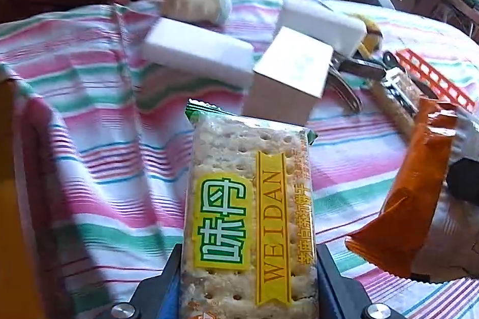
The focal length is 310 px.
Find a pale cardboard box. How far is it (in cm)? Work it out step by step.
Position in the image: (287, 78)
Edges: (254, 68), (323, 89)
Apparent size = √((323 − 254)² + (89 − 68)²) = 72 px
Physical size ≈ 5.2 cm
Distance = focal length × physical size / apparent size = 310 × 5.2 / 72 = 22.4 cm
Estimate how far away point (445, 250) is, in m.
0.12
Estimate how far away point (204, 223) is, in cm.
10.9
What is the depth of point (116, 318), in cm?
7.2
